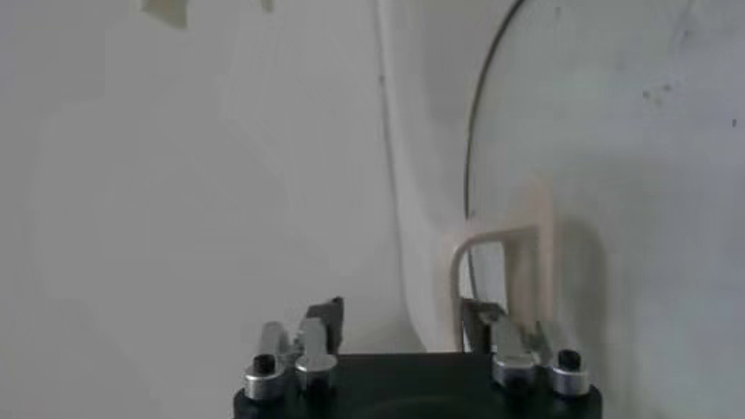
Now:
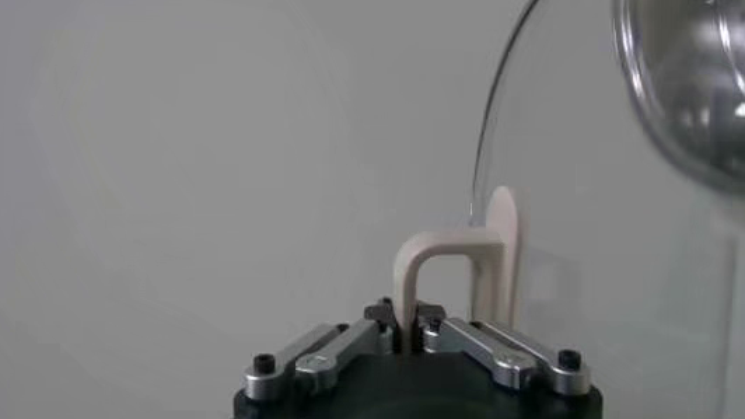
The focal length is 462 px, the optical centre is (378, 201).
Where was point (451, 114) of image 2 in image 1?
[94, 30]
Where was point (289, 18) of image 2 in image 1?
out of view
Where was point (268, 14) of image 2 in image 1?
out of view
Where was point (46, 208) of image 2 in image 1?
out of view
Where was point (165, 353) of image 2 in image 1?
out of view
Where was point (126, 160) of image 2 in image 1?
out of view
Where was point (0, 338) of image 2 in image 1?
out of view
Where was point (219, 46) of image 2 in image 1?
out of view
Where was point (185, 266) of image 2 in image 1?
out of view
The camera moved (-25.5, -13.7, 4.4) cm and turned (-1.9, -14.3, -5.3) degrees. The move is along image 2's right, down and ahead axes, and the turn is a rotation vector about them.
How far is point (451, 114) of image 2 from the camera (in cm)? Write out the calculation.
Match in image 1: (94, 30)
Lens distortion: small
Corrected for the turn = (94, 30) rotated by (1.9, 14.3, 5.3) degrees = (247, 13)
Shift in x = 247 - 451 = -204 px
Pixels from centre = 247 - 378 = -131 px
Depth = (focal length × move right - pixels from centre × move ahead) / shift = (462 × (-25.5) - (-131) × 4.4) / (-204) = (-11781 - (-576.4)) / (-204) = -11204.6 / (-204) = 54.9 cm
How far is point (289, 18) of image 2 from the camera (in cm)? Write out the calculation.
Match in image 1: out of view, so can't triangulate
Estimated depth ≈ 53.7 cm
